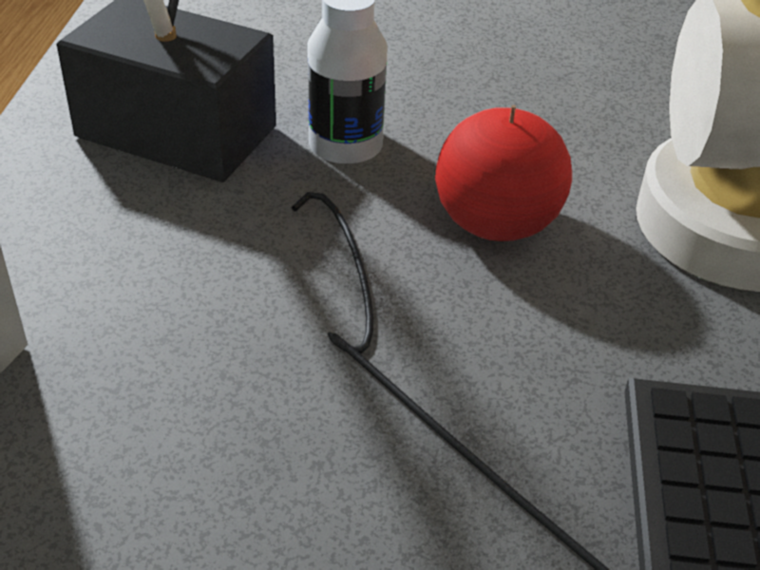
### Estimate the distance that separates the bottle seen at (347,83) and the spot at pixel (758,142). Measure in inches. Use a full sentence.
Taking depth into account, the bottle seen at (347,83) and the spot at pixel (758,142) are 9.1 in apart.

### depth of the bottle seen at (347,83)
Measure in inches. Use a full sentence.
From the lens, the bottle seen at (347,83) is about 23.8 in away.

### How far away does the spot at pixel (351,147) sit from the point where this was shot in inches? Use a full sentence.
The spot at pixel (351,147) lies at roughly 25.0 in from the camera.

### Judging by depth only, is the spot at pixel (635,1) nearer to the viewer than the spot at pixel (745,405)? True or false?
false

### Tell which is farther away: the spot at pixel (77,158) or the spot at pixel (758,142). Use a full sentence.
Between the spot at pixel (77,158) and the spot at pixel (758,142), the greater distance from the camera belongs to the spot at pixel (77,158).

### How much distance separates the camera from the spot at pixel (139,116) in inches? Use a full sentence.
In camera coordinates, the spot at pixel (139,116) has a depth of 24.2 in.

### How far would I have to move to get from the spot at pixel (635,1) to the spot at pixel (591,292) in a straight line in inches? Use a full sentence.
The 3D distance between the spot at pixel (635,1) and the spot at pixel (591,292) comes to 13.7 in.

